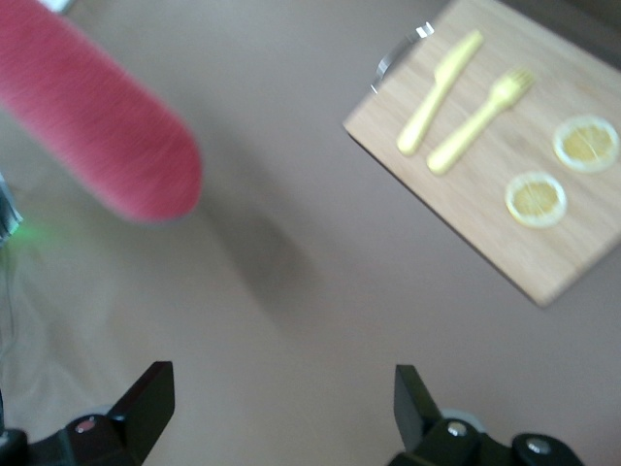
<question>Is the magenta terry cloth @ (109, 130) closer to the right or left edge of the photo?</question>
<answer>left</answer>
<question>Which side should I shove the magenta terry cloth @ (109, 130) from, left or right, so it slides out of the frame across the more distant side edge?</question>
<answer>left</answer>
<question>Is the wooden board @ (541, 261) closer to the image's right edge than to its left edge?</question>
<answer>yes</answer>
